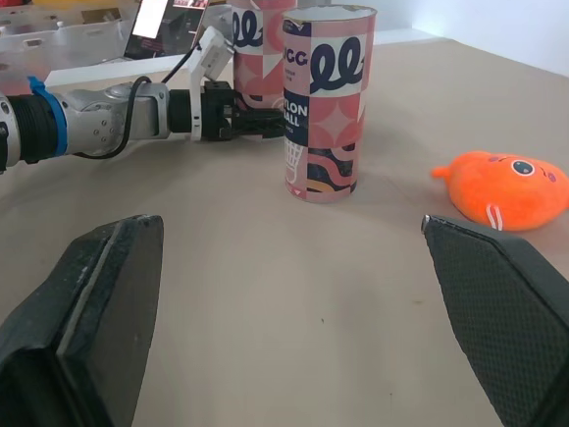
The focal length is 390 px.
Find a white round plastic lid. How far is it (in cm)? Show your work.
Position in the image: (301, 14)
Edges: (284, 14), (376, 11)
Span in the image = √((376 - 284)² + (14 - 11)²) = 92 px
Actual span ≈ 6.6 cm
Distance = focal length × actual span / span in the image = 390 × 6.6 / 92 = 28.0 cm
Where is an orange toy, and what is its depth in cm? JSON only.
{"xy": [504, 191], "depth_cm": 27.4}
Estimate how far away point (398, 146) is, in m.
0.407
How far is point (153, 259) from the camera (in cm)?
8.8
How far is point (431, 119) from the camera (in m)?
0.457
